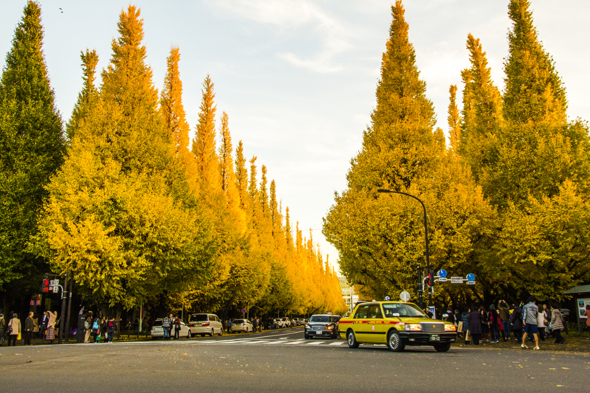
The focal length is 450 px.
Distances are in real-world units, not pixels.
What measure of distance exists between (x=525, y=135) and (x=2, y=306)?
106ft

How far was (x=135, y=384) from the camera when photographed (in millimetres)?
7140

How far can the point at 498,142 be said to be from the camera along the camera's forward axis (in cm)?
2681

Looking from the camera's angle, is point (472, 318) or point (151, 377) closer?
point (151, 377)

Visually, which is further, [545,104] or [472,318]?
[545,104]

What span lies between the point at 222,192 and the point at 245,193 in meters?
10.7

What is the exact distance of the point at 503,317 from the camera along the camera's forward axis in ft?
72.7

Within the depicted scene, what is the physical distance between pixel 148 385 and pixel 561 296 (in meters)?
23.6

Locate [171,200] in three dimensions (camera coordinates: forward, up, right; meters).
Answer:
(24.38, -0.22, -6.65)

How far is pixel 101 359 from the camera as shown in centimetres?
1151

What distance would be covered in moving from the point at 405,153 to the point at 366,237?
5774mm

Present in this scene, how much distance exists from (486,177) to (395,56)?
971 cm

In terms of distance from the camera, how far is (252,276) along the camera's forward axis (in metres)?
40.4

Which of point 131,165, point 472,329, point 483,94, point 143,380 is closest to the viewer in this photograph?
point 143,380

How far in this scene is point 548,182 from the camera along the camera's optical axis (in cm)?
2466

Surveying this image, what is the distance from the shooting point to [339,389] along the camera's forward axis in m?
6.66

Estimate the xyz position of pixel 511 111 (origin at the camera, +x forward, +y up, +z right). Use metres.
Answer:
(27.06, 5.03, 12.90)

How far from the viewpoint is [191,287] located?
2966cm

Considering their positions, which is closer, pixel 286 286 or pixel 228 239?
pixel 228 239

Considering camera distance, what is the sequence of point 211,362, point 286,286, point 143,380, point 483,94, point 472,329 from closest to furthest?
1. point 143,380
2. point 211,362
3. point 472,329
4. point 483,94
5. point 286,286

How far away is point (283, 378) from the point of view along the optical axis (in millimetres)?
7951

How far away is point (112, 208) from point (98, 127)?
546cm

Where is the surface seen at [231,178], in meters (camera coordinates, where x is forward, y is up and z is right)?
(44.66, 1.76, -6.26)
